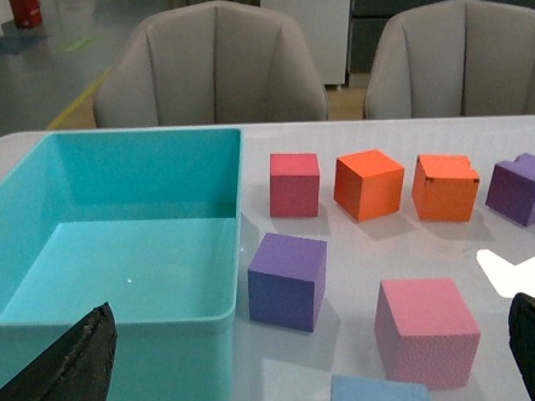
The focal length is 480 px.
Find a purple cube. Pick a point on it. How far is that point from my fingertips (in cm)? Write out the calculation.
Where the fingertips would meet: pixel (297, 298), depth ≈ 10.2 cm
Purple cube: pixel (286, 271), depth ≈ 40.5 cm
Ahead = object depth - fingertip depth = 40.5 - 10.2 = 30.3 cm
Right of the fingertips ≈ 1.7 cm
Down from the fingertips ≈ 4.1 cm
Straight-line distance = √(ahead² + right² + down²) = √(30.3² + 1.7² + 4.1²) = 30.6 cm
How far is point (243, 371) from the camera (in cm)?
39.8
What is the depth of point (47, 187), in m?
0.563
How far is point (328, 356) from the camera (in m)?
0.408
